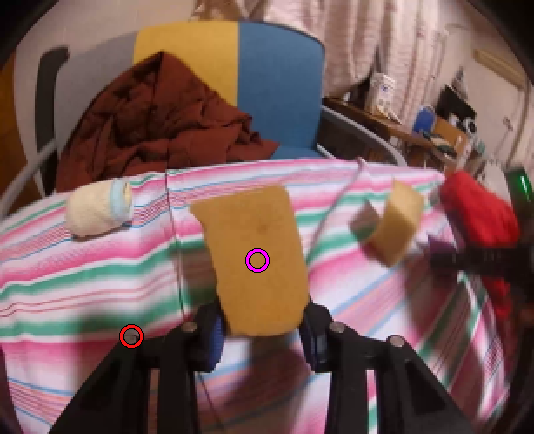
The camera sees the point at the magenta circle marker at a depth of 3.7 inches.
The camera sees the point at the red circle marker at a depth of 2.5 inches.
